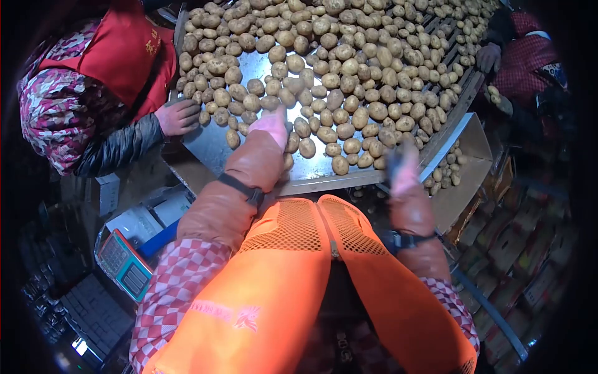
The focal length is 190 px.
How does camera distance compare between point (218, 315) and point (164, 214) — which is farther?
point (164, 214)

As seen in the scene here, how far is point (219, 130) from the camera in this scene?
1.734ft

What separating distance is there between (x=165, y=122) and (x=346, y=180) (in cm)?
50.5

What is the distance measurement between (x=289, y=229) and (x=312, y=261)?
9.2 centimetres

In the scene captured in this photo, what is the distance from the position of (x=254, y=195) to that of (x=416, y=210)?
1.092 ft

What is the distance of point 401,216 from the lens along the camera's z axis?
34.8 cm

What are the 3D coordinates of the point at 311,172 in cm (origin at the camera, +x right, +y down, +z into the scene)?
(5.2, -2.2, 53.2)

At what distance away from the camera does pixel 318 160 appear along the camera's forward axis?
527 millimetres

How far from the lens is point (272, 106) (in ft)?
1.532

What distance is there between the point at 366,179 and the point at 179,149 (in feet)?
2.729

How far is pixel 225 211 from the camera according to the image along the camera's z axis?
0.305 m

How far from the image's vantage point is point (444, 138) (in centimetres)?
42.3

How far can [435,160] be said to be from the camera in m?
0.451

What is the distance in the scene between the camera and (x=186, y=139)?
1.747 ft

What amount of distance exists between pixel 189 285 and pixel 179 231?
124 millimetres

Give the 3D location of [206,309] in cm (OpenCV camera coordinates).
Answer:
(-7.9, 11.9, 13.5)

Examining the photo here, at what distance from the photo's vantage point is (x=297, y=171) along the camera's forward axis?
0.537 m

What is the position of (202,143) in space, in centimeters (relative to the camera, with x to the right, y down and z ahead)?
(-27.6, -11.4, 53.7)

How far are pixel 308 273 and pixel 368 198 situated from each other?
1.179 m
